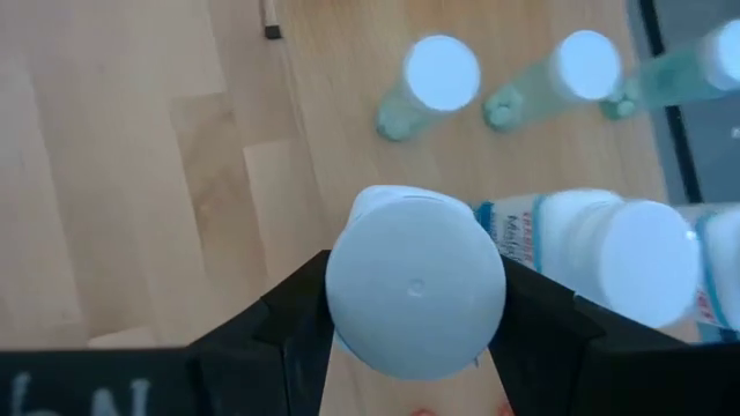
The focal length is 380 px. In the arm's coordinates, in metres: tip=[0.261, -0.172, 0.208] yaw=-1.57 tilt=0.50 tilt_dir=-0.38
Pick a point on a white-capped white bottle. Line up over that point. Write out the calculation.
White-capped white bottle: pixel (413, 283)
Where the gripper would land: (406, 271)
Gap right in the picture ≈ -0.007 m
Gap up in the picture ≈ -0.001 m
Picture right, in the arm's axes = (cos(yaw), sin(yaw)) = (cos(-1.57), sin(-1.57)) = (0.001, -1.000)
Picture up, in the arm's axes = (-sin(yaw), cos(yaw)) = (1.000, 0.001)
Move = gap right × picture right + gap up × picture up = -0.007 × (0.001, -1.000) + (-0.001) × (1.000, 0.001) = (-0.001, 0.007) m
New position = tip + move = (0.261, -0.172) + (-0.001, 0.007) = (0.260, -0.165) m
Length of the move = √((-0.001)² + 0.007²) = 0.007 m
Lined up to begin with (within 0.02 m)? 0.007 < 0.02, so yes
